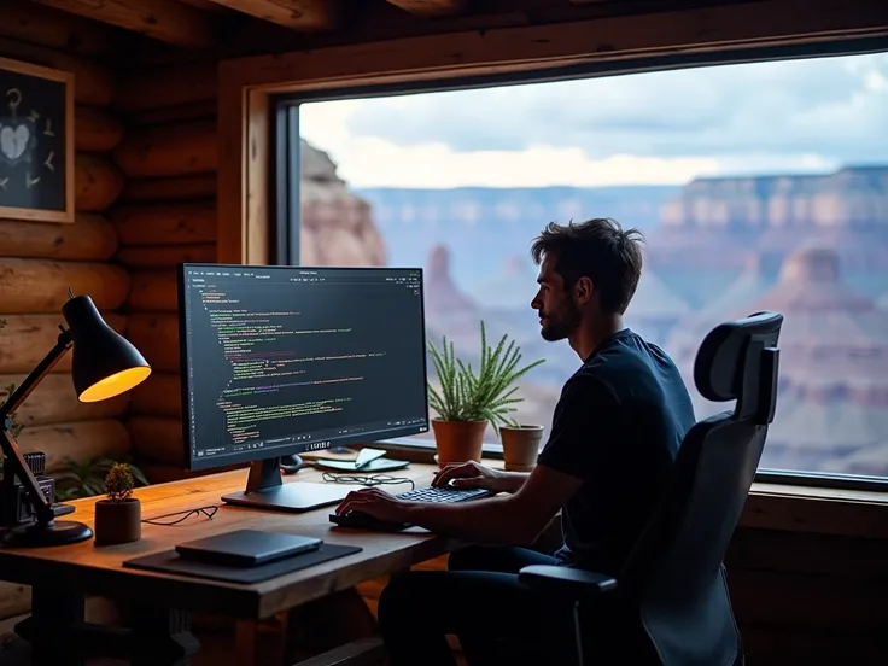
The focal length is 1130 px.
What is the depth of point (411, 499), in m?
2.676
